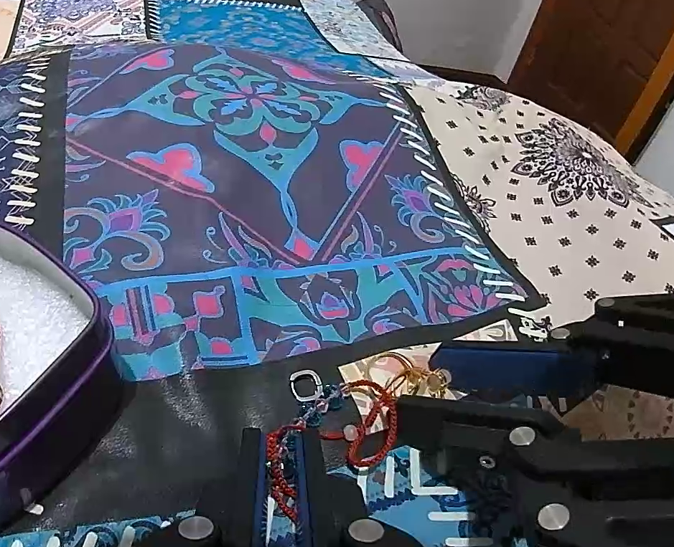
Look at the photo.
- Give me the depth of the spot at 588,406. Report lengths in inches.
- About 6.2 inches
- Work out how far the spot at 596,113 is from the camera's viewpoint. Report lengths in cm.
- About 156.5 centimeters
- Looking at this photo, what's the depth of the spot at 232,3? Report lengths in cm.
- About 52.2 centimeters
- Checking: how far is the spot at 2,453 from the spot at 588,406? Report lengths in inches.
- About 7.8 inches
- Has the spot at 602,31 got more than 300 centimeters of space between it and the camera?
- No
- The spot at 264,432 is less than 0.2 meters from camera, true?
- Yes
